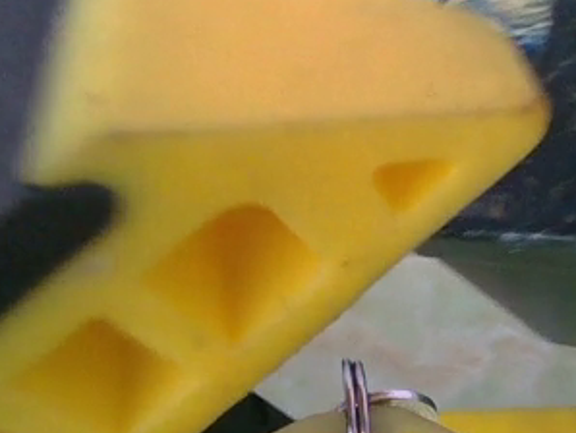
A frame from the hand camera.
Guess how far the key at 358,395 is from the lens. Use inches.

Approximately 3.6 inches

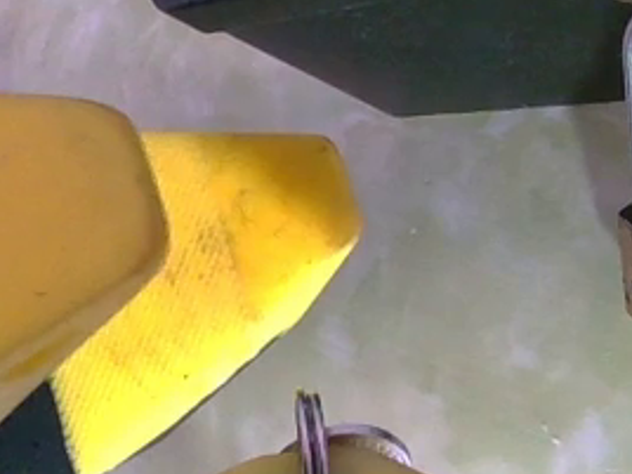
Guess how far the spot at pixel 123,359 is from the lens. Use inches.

Approximately 5.3 inches

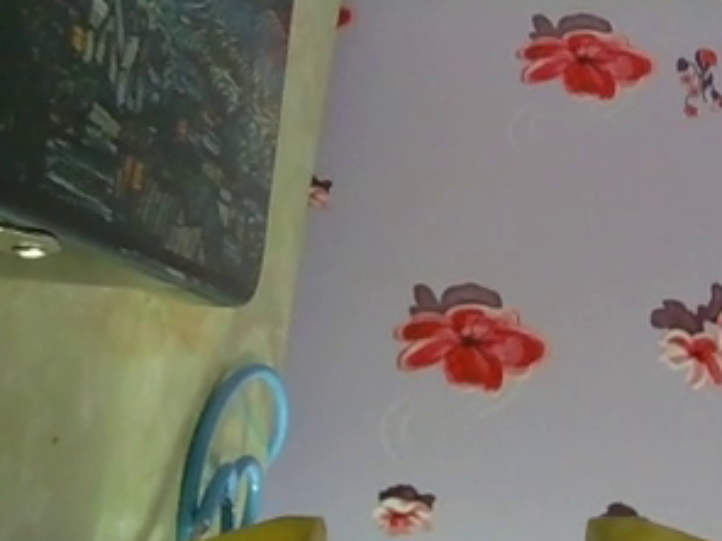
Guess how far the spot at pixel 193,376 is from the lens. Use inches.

Approximately 19.8 inches

